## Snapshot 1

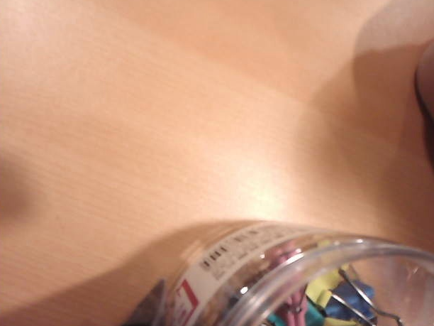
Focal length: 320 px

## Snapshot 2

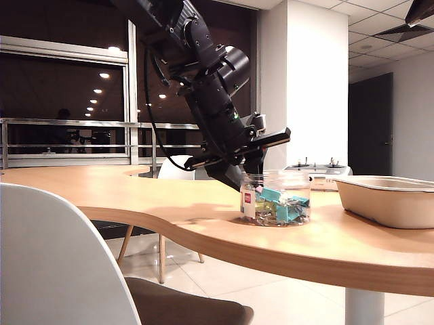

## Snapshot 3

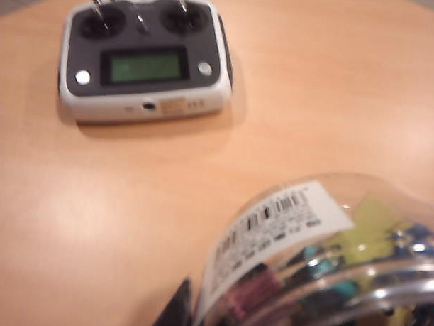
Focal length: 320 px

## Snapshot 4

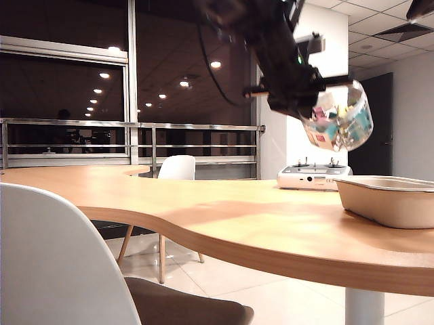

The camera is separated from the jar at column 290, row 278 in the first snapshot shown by 3 inches.
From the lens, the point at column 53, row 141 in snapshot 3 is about 13 inches away.
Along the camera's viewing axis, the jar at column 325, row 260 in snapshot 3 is 3 inches out.
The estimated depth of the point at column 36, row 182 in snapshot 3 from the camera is 12 inches.
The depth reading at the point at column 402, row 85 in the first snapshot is 6 inches.
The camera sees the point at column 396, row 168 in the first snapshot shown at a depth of 6 inches.
